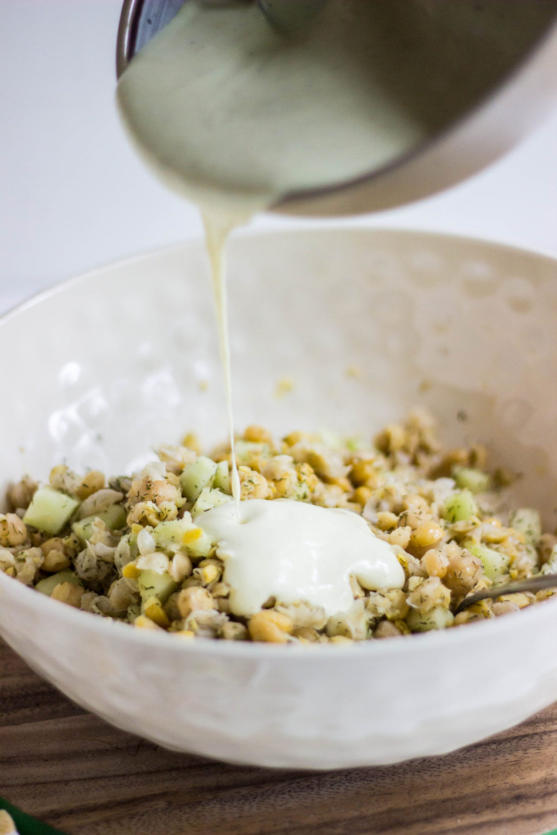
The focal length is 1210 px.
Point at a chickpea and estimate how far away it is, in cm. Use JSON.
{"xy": [462, 570], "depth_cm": 30.2}
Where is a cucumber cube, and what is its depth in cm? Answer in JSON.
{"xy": [50, 510], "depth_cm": 33.1}
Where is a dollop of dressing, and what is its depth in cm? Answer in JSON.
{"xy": [298, 554], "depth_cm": 28.7}
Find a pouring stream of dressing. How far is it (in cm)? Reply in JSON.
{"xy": [220, 305], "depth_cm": 31.3}
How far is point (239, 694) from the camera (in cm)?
24.1
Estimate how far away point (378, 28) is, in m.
0.282
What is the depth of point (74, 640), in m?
0.247
